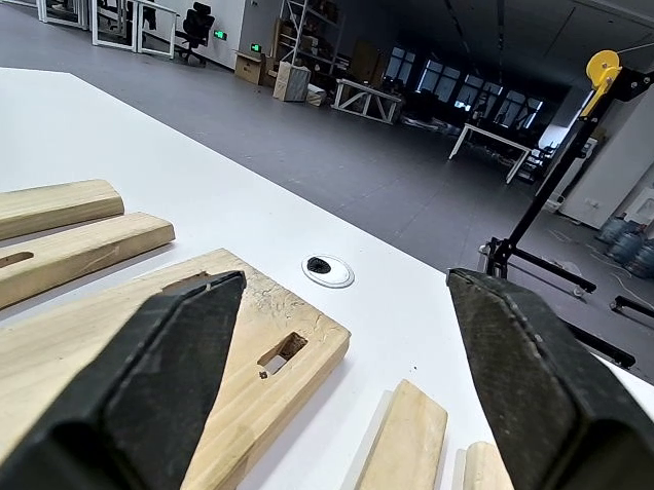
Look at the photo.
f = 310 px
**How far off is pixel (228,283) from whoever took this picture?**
9.0 centimeters

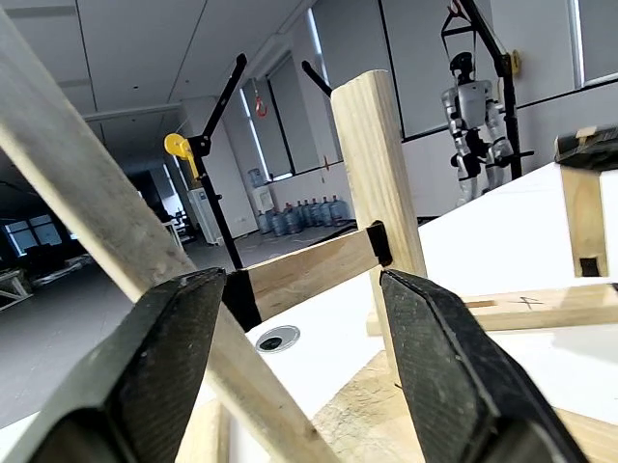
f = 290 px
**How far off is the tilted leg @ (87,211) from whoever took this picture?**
8.9 centimeters

